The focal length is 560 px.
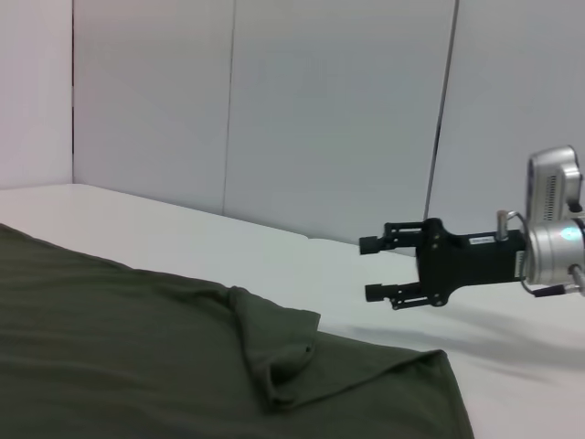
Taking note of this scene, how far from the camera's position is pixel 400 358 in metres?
0.49

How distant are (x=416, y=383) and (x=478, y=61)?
508 mm

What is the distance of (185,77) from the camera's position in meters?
1.02

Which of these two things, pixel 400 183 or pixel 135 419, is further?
pixel 400 183

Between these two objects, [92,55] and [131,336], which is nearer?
[131,336]

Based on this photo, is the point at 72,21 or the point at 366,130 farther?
the point at 72,21

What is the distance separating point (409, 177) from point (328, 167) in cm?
13.5

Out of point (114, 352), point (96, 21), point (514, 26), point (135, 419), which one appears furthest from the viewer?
point (96, 21)

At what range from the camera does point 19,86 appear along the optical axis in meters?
1.05

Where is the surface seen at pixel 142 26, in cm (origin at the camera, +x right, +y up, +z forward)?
(-26.9, 36.7, 104.6)

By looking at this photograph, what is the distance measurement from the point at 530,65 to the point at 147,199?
71.6 cm

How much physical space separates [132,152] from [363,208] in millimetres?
492

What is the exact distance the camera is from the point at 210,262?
0.75 metres

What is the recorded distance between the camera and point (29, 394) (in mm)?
403

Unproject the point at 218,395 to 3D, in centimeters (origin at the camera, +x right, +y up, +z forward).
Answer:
(-5.2, -13.0, 42.2)

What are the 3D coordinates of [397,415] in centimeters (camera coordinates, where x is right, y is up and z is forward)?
(8.2, -14.3, 41.5)

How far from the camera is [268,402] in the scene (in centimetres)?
41.9

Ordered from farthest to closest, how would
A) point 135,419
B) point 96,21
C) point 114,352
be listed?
point 96,21
point 114,352
point 135,419

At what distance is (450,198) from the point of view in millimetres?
832

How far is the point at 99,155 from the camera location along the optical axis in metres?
1.15

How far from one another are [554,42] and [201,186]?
0.62 m

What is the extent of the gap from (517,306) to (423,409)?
0.32 metres

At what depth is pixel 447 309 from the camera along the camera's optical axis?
0.66m
